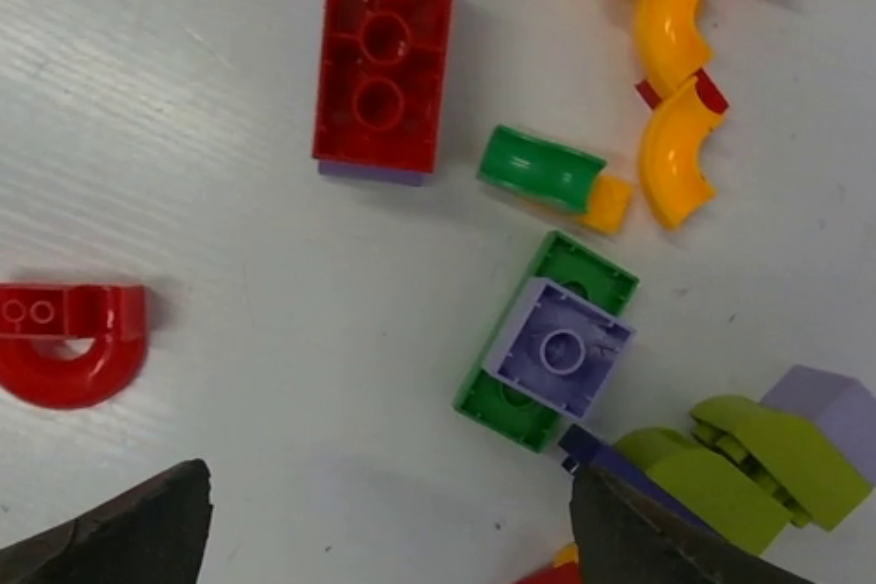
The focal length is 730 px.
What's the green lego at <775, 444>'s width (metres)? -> 0.022 metres
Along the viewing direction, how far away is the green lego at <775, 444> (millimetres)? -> 218 millimetres
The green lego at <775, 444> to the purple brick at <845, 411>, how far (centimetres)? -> 2.4 centimetres
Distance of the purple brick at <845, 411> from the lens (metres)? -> 0.218 metres
